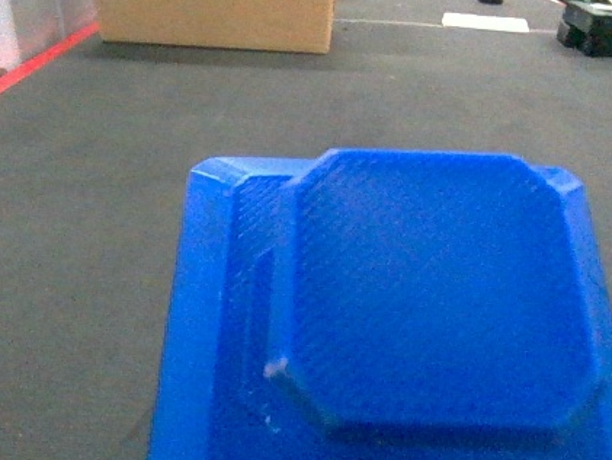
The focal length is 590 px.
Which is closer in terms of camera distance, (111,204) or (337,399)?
(337,399)

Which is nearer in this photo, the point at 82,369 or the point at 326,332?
the point at 326,332

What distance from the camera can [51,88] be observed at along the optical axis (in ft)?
3.049

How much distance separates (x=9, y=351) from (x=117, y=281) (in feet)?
0.337

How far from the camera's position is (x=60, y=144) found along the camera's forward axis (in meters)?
0.740

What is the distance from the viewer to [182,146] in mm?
749

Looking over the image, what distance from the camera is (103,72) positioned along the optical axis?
1011 millimetres

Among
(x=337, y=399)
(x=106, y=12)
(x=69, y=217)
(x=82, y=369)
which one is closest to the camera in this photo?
(x=337, y=399)

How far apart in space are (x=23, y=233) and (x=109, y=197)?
0.099 metres

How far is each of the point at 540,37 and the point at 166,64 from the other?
35.76 inches

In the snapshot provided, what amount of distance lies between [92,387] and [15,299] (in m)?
0.127

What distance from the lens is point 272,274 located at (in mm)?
71

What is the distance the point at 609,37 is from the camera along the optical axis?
4.043 ft

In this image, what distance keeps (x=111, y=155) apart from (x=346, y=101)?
38.3cm

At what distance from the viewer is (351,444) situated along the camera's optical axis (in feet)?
0.208

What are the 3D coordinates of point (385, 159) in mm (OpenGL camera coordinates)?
(10, 9, -74)

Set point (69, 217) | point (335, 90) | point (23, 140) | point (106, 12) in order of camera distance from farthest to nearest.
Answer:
point (106, 12)
point (335, 90)
point (23, 140)
point (69, 217)

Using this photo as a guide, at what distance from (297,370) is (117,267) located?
473mm

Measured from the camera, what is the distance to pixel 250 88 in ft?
3.175

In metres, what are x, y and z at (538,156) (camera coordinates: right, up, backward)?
(0.302, 0.095, -0.766)

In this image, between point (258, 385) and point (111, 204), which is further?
point (111, 204)

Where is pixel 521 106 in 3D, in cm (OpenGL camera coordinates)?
(34.4, 19.7, -94.3)

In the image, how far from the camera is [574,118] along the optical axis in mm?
902
